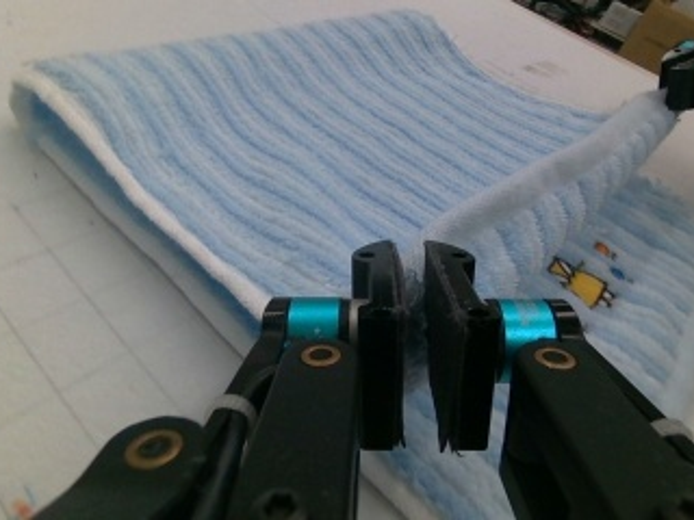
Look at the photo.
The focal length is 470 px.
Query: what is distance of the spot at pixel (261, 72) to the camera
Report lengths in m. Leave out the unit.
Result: 0.232
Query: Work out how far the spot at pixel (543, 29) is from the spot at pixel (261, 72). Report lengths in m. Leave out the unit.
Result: 0.383
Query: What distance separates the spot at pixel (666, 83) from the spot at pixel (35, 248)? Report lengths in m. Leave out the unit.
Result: 0.298
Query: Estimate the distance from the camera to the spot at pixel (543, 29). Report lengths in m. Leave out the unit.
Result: 0.483
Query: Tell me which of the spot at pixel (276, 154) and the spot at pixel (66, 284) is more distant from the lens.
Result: spot at pixel (276, 154)
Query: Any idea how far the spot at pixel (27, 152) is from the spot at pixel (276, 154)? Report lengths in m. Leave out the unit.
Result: 0.093
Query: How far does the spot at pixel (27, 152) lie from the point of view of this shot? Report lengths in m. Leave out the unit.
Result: 0.179
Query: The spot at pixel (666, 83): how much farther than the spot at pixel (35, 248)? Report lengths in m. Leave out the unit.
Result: 0.092
